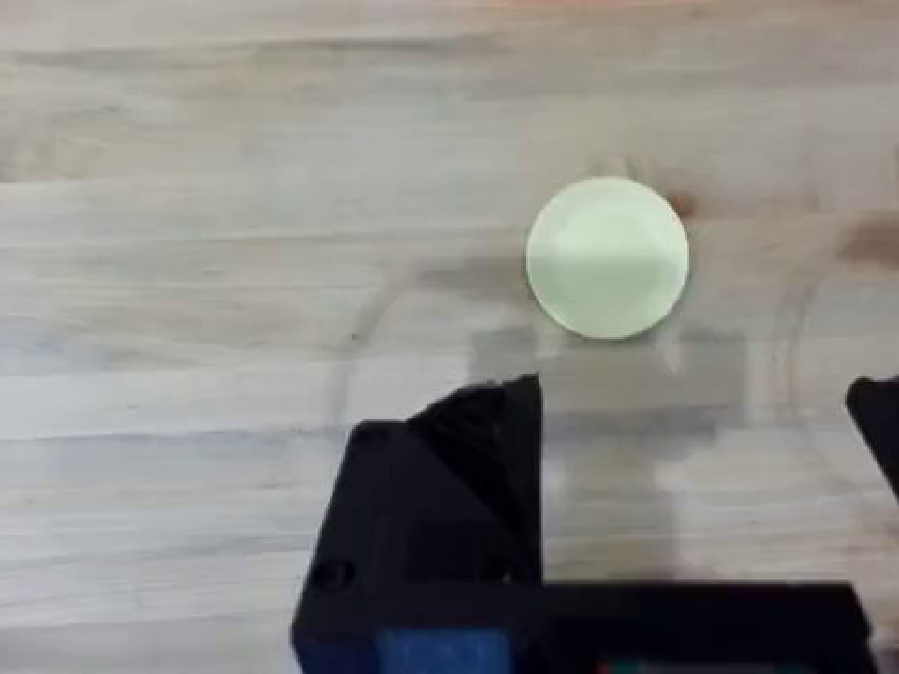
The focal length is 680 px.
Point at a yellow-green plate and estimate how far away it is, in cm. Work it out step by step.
Location: (607, 244)
Edge pixels: (527, 258), (688, 258)
Size in the image = 688 − 527 = 161 px
Physical size ≈ 11.5 cm
Depth = focal length × physical size ÷ size in the image = 680 × 11.5 ÷ 161 = 48.6 cm
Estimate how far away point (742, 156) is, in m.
0.49
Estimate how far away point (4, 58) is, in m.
0.48
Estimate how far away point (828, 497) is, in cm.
50.0
